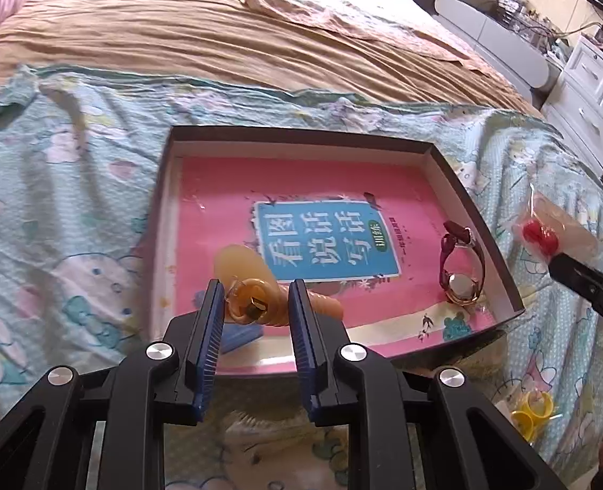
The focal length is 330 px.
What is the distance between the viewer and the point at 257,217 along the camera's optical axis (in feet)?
0.925

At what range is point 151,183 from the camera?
0.895ft

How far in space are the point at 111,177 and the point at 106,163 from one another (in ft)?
0.069

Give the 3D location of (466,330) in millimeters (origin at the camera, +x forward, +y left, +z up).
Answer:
(263, -151, -79)

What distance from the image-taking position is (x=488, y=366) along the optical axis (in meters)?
0.227

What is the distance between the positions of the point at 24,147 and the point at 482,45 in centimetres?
215.2

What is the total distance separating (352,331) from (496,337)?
129mm

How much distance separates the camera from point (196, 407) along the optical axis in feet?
0.221

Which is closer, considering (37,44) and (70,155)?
(70,155)

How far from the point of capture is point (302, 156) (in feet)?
1.112

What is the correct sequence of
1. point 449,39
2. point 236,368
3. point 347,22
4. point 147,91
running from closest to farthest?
1. point 236,368
2. point 147,91
3. point 347,22
4. point 449,39

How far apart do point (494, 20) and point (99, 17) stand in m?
2.016

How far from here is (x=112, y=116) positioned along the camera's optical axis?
323mm

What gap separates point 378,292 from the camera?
0.267 metres

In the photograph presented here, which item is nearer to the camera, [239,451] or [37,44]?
[239,451]

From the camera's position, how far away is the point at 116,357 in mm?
182

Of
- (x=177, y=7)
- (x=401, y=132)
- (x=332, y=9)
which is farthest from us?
(x=332, y=9)

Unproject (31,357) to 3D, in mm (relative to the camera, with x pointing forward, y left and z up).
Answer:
(160, 182, -86)

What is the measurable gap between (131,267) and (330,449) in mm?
193

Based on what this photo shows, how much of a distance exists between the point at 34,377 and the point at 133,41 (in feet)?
1.834

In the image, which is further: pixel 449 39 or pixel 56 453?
pixel 449 39

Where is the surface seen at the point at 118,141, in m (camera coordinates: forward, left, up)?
(0.295, 0.192, 0.108)

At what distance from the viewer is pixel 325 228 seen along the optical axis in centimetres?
28.8
